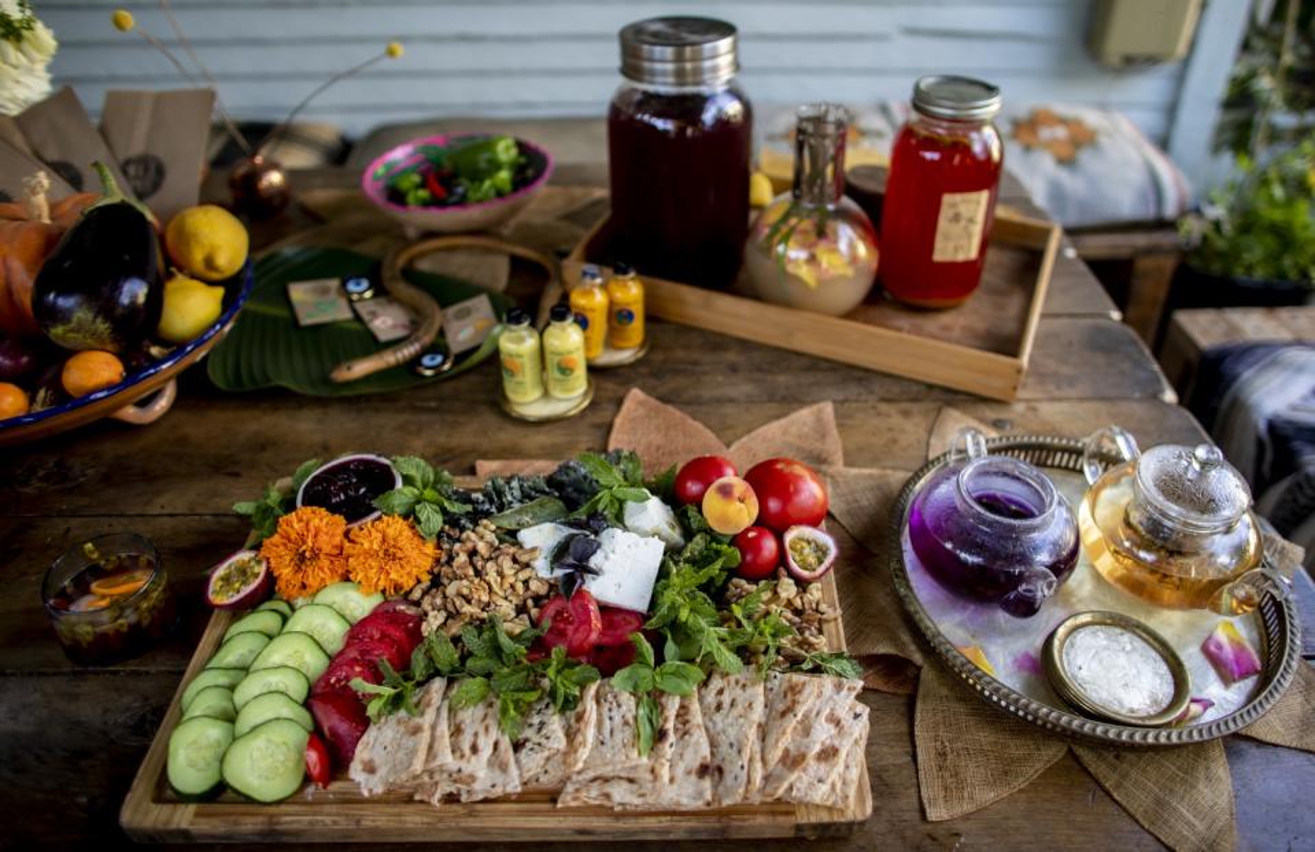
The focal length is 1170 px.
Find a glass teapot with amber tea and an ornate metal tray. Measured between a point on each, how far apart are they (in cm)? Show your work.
Glass teapot with amber tea: at (1174, 526), depth ≈ 84.0 cm
Ornate metal tray: at (1062, 715), depth ≈ 78.1 cm
Offset in the image plane ≈ 15.9 cm
Depth offset = 84.0 − 78.1 = 5.9 cm
Total distance = √(offset in the image plane² + depth offset²) = √(15.9² + 5.9²) = 17.0 cm
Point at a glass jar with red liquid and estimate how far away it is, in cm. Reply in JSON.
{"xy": [679, 152], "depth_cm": 110.6}
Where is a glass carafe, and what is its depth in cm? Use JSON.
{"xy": [813, 228], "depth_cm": 109.8}
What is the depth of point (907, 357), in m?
1.116
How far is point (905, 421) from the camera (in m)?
1.075
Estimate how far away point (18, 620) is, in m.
0.893
